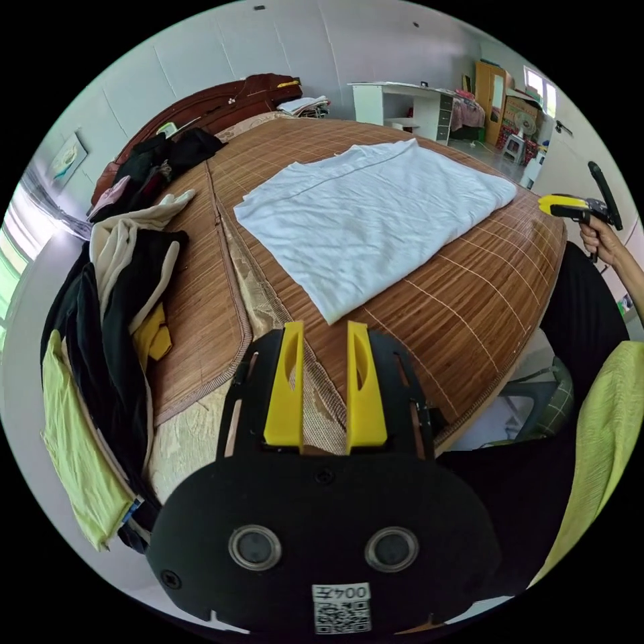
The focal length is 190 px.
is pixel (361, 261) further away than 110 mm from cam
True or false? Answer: True.
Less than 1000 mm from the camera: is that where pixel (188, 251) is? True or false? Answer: True.
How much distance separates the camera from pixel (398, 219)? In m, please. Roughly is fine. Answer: 0.32 m.
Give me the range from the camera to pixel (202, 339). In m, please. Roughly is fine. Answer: 0.30 m.
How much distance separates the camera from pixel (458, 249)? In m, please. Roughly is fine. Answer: 0.25 m.
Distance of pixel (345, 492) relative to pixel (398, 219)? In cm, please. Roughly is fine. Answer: 40 cm.
